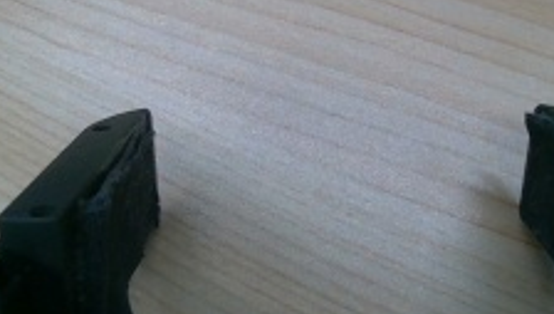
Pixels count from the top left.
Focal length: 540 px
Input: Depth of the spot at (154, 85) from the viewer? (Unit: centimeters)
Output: 12.7 centimeters
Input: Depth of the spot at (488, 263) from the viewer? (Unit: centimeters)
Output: 10.8 centimeters
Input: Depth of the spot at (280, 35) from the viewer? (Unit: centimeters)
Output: 12.9 centimeters
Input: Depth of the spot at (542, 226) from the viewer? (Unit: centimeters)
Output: 8.6 centimeters
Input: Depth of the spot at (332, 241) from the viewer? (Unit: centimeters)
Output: 11.1 centimeters
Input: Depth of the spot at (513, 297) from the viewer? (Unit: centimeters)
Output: 10.6 centimeters
